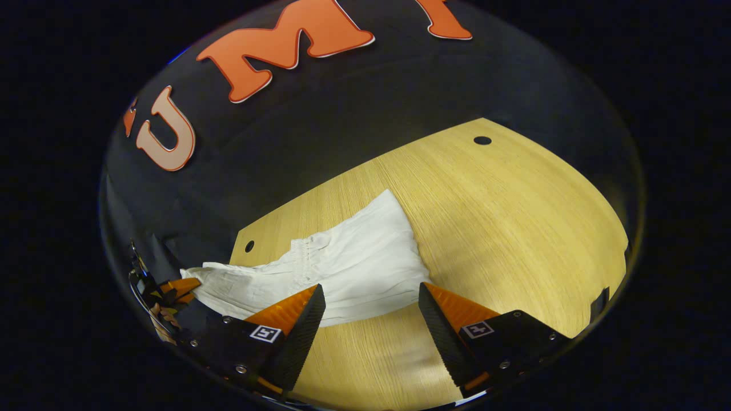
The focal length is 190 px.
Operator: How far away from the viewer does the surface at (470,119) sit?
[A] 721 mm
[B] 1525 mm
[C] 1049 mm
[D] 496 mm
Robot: D
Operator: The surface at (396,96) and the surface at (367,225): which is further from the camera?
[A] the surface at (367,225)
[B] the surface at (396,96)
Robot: B
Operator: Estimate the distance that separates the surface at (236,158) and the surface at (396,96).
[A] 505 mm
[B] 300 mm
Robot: A
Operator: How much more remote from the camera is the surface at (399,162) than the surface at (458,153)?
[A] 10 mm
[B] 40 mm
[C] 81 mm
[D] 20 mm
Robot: C
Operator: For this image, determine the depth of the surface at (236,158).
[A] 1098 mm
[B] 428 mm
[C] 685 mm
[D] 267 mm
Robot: B
